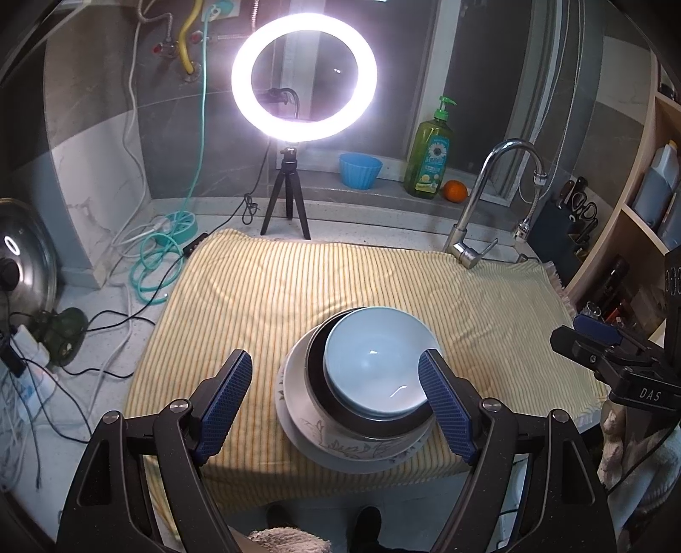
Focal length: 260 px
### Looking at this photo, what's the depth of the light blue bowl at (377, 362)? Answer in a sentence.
Looking through the camera, the light blue bowl at (377, 362) is about 0.225 meters away.

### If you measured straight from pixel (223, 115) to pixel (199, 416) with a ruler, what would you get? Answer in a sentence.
Measured point to point, pixel (223, 115) and pixel (199, 416) are 0.612 meters apart.

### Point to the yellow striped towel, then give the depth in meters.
(264, 289), 0.421 meters

